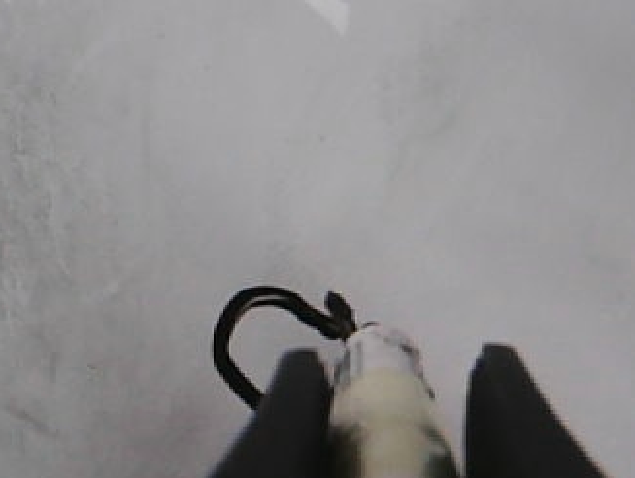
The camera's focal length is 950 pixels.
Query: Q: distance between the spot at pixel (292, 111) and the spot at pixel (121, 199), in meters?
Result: about 0.049 meters
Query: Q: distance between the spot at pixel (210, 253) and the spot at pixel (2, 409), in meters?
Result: about 0.071 meters
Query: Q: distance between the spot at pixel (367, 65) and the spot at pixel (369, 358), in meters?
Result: about 0.061 meters
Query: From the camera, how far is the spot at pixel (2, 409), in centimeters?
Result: about 24.6 centimeters
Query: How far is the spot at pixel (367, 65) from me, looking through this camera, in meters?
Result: about 0.198 meters
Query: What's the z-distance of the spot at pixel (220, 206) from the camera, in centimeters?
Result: about 21.6 centimeters
